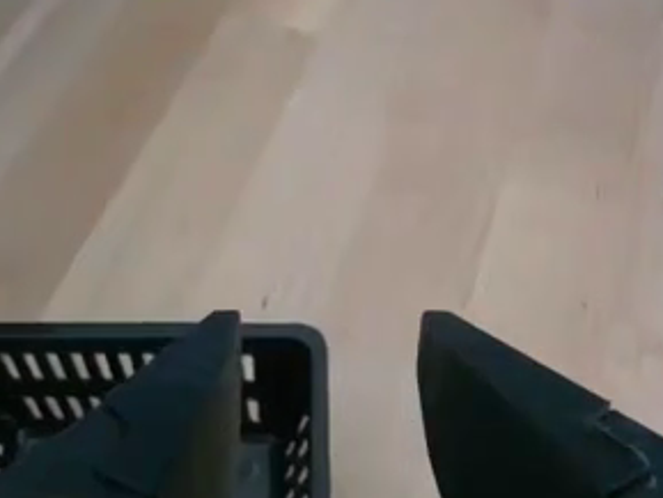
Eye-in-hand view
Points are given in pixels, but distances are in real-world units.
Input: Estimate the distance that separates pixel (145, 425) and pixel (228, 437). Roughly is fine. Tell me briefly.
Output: About 2 centimeters apart.
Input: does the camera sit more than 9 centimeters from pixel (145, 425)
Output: No
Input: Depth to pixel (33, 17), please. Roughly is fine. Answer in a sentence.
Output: Its depth is about 34 centimeters.
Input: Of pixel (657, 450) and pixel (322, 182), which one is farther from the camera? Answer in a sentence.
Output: Pixel (322, 182) is more distant.
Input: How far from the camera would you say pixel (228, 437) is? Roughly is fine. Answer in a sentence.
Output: I'd estimate 9 centimeters.
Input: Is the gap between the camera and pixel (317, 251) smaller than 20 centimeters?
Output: No
